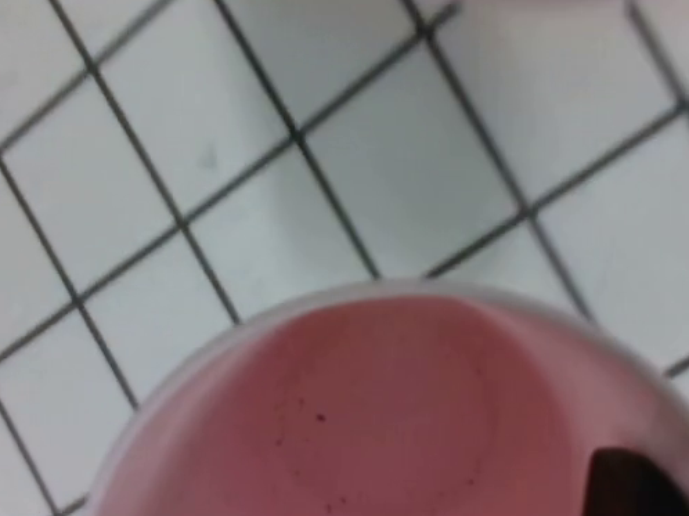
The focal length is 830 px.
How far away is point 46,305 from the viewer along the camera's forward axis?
298 millimetres

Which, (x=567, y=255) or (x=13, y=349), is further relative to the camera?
(x=13, y=349)

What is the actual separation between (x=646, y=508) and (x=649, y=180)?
154 mm

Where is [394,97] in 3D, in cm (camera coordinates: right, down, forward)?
(1.5, -4.8, 25.3)

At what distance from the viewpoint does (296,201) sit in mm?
266

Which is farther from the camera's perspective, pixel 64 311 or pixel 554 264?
pixel 64 311

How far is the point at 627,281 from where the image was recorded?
0.779 feet

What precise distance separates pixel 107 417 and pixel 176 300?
51 mm

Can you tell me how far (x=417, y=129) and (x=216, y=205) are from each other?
0.233 feet

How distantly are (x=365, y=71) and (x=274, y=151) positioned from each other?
0.126ft

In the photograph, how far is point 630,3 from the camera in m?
0.23

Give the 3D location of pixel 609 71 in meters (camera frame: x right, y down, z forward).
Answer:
(0.072, -0.051, 0.234)

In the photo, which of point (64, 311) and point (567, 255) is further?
point (64, 311)

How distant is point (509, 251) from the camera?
24.7cm

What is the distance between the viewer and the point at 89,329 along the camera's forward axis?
0.29 metres

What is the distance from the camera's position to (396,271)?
0.26 metres

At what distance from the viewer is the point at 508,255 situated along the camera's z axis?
0.810ft

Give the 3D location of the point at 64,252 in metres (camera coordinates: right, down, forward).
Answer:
(-0.099, -0.002, 0.294)

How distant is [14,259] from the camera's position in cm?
30.0

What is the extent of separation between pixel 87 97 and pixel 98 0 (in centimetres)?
3.2

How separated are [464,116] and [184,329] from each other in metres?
0.12
